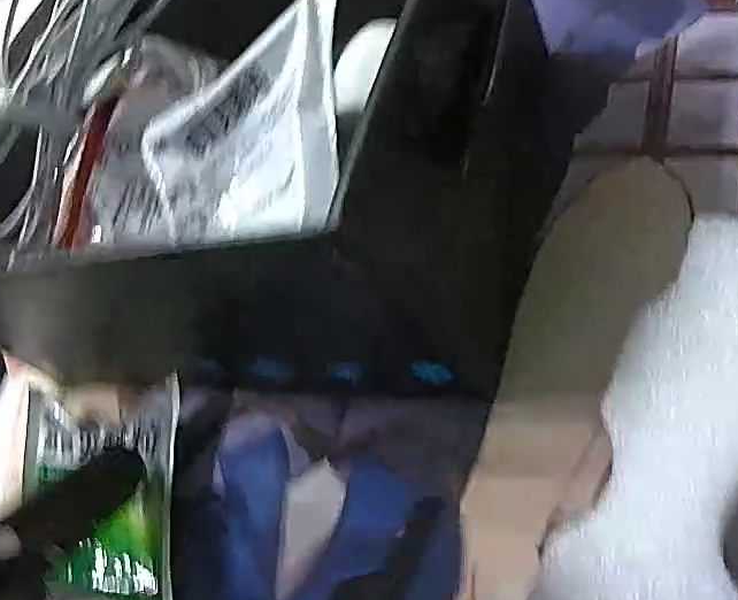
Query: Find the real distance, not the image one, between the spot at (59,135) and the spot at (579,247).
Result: 15.8 cm
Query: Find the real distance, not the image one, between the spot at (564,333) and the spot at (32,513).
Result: 14.1 cm
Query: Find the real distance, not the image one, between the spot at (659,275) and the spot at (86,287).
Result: 13.5 cm
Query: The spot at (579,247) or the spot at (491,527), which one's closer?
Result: the spot at (491,527)
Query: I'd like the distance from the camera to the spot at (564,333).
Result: 16.3 cm
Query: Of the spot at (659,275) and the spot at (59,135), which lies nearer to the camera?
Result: the spot at (659,275)
